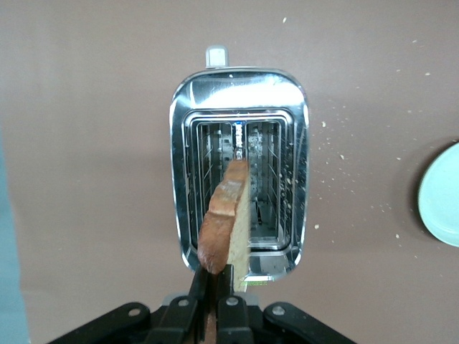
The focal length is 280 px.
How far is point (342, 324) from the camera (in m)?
0.55
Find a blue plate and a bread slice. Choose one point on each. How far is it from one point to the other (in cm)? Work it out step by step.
Blue plate: at (439, 190), depth ≈ 47.8 cm
Bread slice: at (225, 228), depth ≈ 15.9 cm
Gap across the image ≈ 36.4 cm
Depth gap = 47.8 − 15.9 = 31.9 cm
Total distance = √(gap across the image² + depth gap²) = √(36.4² + 31.9²) = 48.4 cm
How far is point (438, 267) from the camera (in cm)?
51.9
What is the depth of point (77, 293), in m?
0.56
